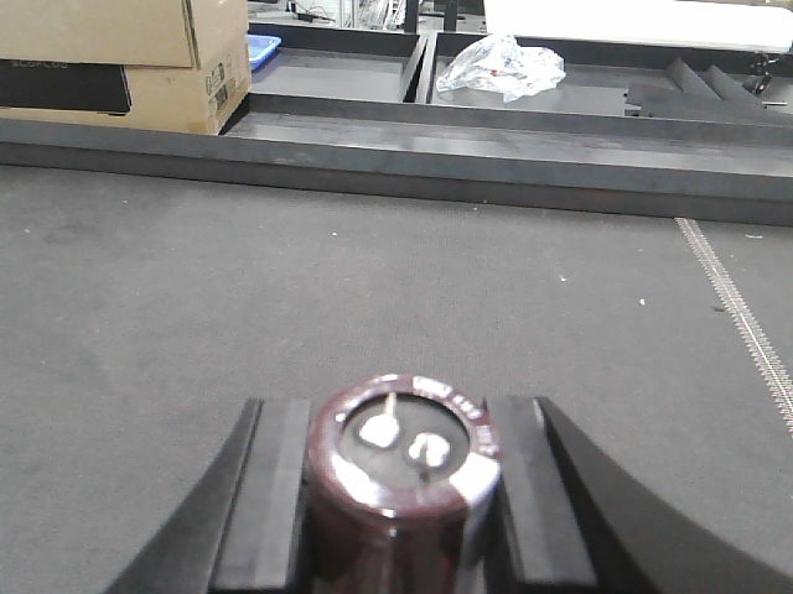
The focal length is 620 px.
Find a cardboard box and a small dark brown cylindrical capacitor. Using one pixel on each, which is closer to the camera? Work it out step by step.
Cardboard box: at (155, 64), depth ≈ 84.6 cm
Small dark brown cylindrical capacitor: at (403, 451), depth ≈ 9.1 cm
Depths: 9.1 < 84.6
Answer: small dark brown cylindrical capacitor
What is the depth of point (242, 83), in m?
1.087
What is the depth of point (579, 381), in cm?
62.8
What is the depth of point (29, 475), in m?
0.513
